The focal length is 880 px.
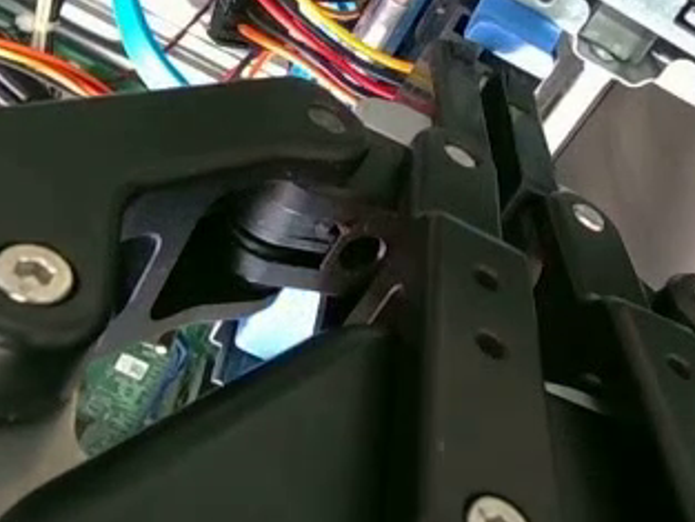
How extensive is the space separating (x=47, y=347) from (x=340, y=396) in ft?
0.08

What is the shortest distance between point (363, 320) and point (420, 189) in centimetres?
1.8

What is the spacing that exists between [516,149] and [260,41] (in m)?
0.06

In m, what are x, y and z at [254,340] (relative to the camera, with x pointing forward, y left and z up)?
(0.202, 0.021, -0.017)

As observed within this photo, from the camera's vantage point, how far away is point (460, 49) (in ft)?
0.51

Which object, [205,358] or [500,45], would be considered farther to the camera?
[205,358]

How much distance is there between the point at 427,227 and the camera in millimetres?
97

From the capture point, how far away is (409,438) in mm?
73

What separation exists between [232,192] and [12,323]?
4.2 cm

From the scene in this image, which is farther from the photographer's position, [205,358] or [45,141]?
[205,358]

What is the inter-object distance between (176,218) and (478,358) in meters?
0.04

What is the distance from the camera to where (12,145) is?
3.26 inches

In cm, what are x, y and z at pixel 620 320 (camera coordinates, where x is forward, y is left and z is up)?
(10.0, -3.1, -0.7)

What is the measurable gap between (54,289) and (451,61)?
9.7cm

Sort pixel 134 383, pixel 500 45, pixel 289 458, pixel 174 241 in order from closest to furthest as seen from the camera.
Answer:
pixel 289 458, pixel 174 241, pixel 500 45, pixel 134 383

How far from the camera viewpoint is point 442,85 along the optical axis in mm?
141

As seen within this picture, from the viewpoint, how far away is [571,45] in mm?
156

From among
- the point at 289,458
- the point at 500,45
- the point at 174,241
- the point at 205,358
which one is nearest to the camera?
the point at 289,458

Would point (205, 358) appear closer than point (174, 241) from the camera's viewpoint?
No

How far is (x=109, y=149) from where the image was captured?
0.09 metres

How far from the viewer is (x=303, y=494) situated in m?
0.07

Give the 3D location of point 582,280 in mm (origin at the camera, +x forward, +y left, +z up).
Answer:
(112, -30, -3)

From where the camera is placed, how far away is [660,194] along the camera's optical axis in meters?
0.24
